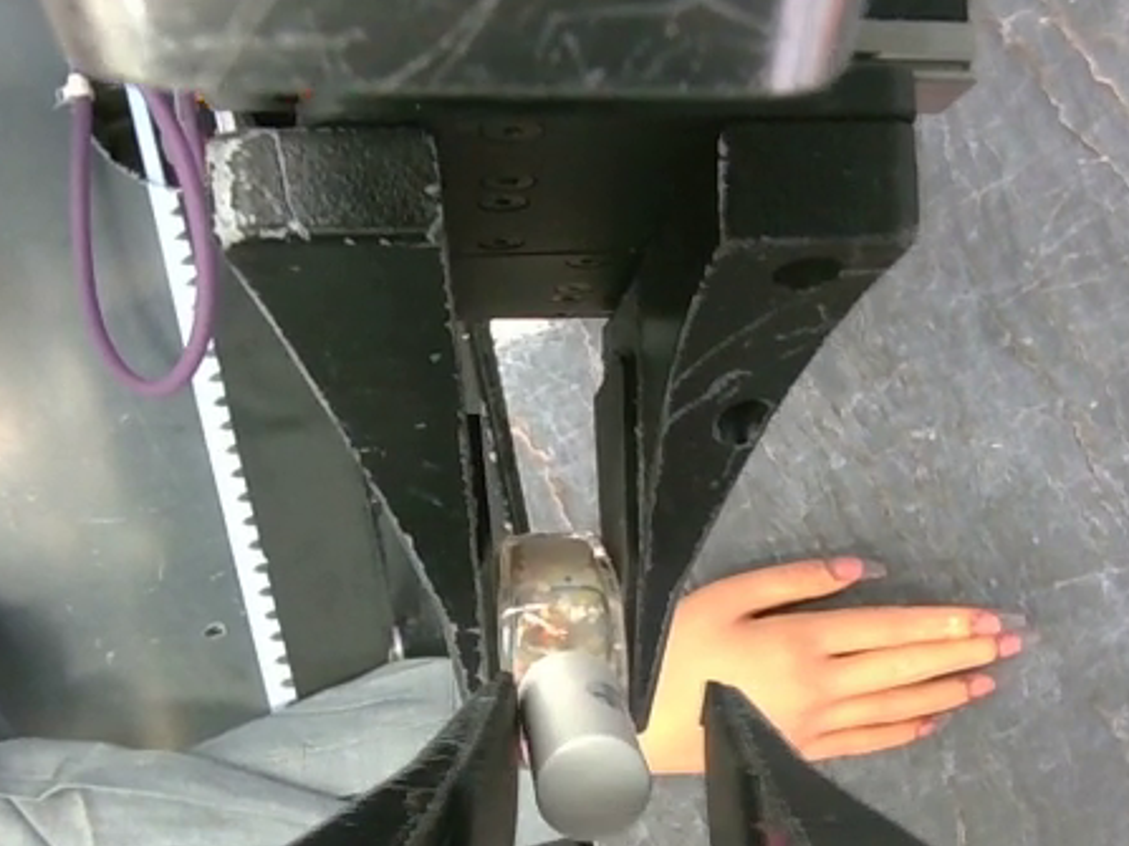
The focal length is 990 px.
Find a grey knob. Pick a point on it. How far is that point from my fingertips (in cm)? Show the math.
Where the fingertips would meet: pixel (611, 708), depth: about 14.9 cm
Grey knob: pixel (592, 776), depth: about 13.0 cm
Forward = object depth - fingertip depth = 13.0 - 14.9 = -1.9 cm
Right of the fingertips: about -0.2 cm
Down from the fingertips: about 0.6 cm
Straight-line distance = sqrt(forward^2 + right^2 + down^2) = sqrt((-1.9)^2 + (-0.2)^2 + 0.6^2) = 2.0 cm
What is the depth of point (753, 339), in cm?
11.9
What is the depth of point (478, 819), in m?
0.099
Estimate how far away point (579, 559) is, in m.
0.170
